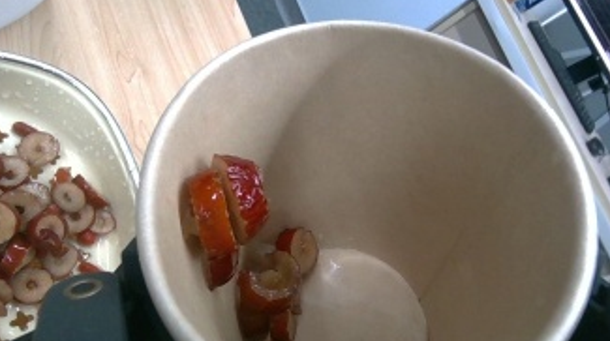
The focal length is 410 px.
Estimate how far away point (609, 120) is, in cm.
171.1
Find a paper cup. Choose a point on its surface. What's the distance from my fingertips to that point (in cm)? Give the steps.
Where the fingertips would meet: pixel (339, 203), depth ≈ 11.2 cm
Paper cup: pixel (370, 208), depth ≈ 14.9 cm
Forward = object depth - fingertip depth = 14.9 - 11.2 = 3.7 cm
Right of the fingertips ≈ 1.5 cm
Down from the fingertips ≈ 0.4 cm
Straight-line distance = √(forward² + right² + down²) = √(3.7² + 1.5² + 0.4²) = 4.0 cm
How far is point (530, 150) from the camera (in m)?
0.084
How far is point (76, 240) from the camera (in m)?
0.185
